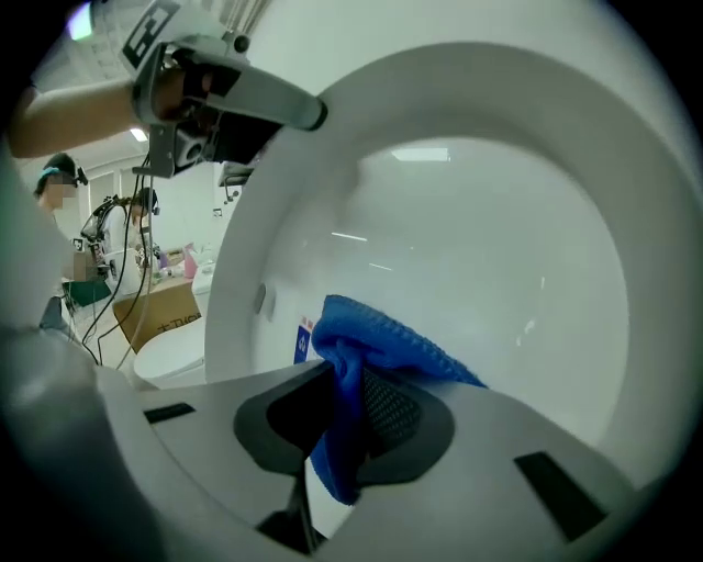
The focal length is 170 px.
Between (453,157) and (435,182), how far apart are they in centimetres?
2.7

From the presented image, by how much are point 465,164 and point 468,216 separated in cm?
4.5

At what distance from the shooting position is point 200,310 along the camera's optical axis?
0.516 meters

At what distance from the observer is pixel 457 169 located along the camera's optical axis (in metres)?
0.101

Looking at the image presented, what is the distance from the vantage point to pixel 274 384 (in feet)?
0.216

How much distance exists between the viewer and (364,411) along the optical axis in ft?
0.308

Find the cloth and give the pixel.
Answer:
[378,338]

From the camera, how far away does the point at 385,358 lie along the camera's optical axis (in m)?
0.094

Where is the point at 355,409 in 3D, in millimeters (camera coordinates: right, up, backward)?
(3, -86, -94)

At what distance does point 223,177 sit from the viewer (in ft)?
1.316

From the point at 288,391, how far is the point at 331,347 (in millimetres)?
45

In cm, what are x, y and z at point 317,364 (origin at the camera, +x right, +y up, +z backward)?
(-2.0, -5.2, -9.6)

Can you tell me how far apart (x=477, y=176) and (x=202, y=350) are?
95.8 centimetres

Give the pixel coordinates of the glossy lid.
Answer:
(495,218)

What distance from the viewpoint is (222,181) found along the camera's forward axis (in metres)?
0.445

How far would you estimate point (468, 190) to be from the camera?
99 mm
